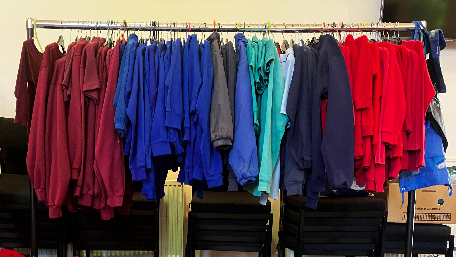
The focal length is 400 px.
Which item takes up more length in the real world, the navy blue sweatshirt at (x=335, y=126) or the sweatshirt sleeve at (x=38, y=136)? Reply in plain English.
the navy blue sweatshirt
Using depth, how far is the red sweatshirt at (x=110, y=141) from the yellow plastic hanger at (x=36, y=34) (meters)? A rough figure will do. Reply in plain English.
Roughly 0.6m in a straight line.
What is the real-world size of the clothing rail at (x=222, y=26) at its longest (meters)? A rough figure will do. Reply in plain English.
Maybe 1.8m.
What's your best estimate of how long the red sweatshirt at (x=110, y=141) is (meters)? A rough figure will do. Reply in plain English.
It measures roughly 0.7m.
